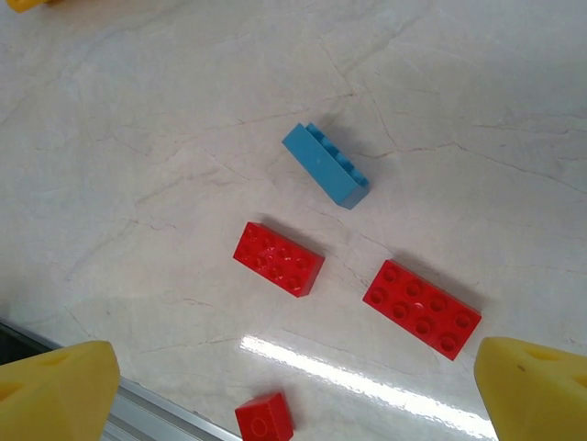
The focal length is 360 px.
The red lego seen at (443, 322) is roughly 0.03 m across.
The red lego seen at (443, 322) is at a depth of 0.21 m.
